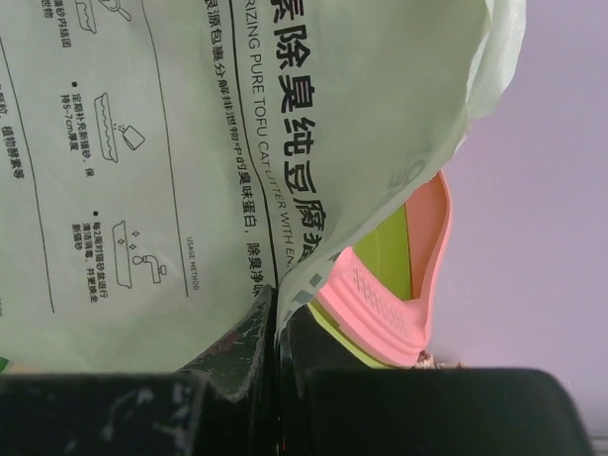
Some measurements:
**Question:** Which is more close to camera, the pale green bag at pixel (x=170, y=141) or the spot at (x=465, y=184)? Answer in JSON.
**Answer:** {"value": "pale green bag at pixel (x=170, y=141)"}

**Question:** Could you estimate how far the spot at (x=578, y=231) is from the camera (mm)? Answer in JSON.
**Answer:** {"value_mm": 612}

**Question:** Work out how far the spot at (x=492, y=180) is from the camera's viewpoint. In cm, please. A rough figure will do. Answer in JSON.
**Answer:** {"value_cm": 63}

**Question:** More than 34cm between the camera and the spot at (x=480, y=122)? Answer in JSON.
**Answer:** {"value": true}

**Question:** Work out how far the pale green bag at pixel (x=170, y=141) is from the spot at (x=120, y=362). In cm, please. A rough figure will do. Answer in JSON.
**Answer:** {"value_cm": 10}

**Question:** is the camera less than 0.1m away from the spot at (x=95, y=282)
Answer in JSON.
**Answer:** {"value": false}

